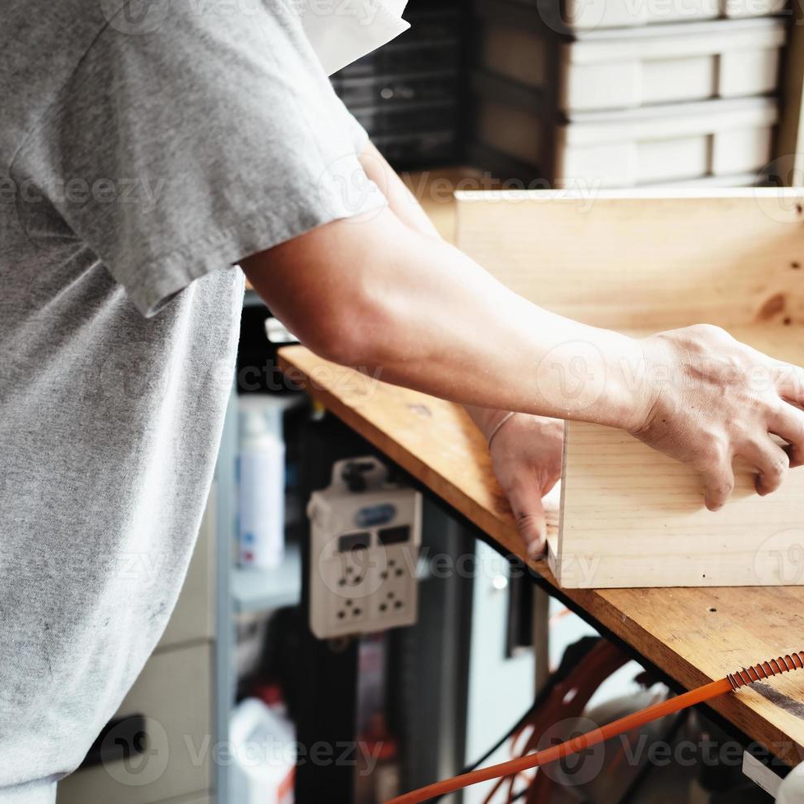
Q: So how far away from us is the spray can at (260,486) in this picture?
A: 2.449 meters.
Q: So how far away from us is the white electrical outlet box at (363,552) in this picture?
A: 2.225 meters.
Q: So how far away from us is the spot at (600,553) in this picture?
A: 1.508 meters.
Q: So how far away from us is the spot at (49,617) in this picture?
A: 1.492 meters.
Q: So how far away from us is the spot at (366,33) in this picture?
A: 1.645 meters.
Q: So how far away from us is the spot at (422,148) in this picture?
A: 2.521 meters.
